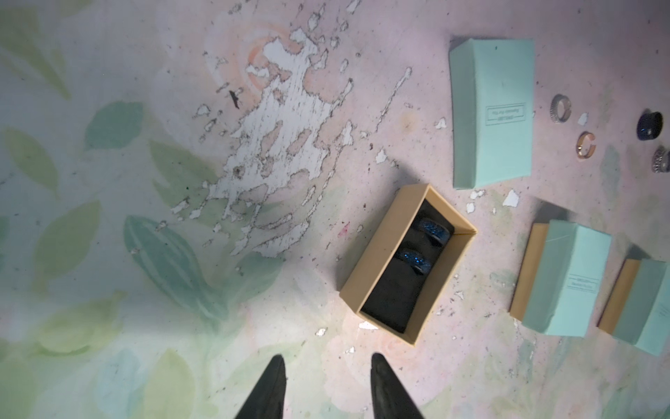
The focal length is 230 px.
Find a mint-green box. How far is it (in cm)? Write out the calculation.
Pixel: (571, 268)
Endpoints: (552, 335), (582, 226)
Size in the image = √((582 − 552)² + (335 − 226)²) = 113 px
Physical size ≈ 7.7 cm
Distance from the camera = focal length × physical size / size in the image = 230 × 7.7 / 113 = 15.7 cm
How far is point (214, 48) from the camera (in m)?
0.11
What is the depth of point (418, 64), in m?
0.14
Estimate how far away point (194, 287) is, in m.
0.12
